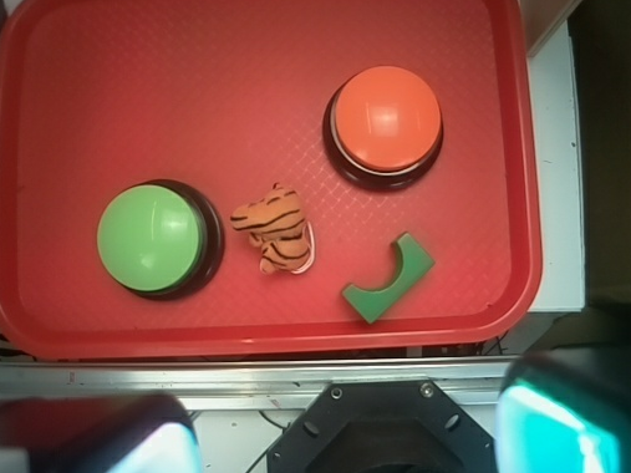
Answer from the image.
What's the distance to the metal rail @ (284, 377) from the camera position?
It's 29.3cm away.

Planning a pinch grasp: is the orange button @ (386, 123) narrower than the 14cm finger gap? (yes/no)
yes

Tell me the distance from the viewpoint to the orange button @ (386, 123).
26.7cm.

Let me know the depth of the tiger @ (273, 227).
Depth: 26.5cm.

